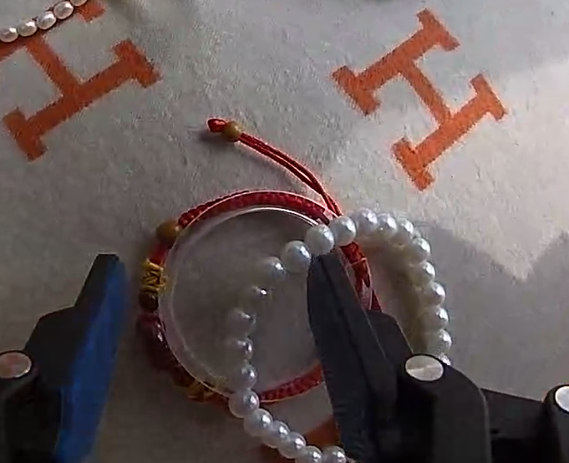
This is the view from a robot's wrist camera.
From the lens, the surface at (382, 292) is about 14.9 centimetres away.
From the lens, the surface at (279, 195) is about 14.1 centimetres away.
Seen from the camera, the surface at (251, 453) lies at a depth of 14.0 centimetres.
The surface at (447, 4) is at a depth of 16.0 centimetres.
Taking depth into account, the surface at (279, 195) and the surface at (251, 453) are 7.5 centimetres apart.
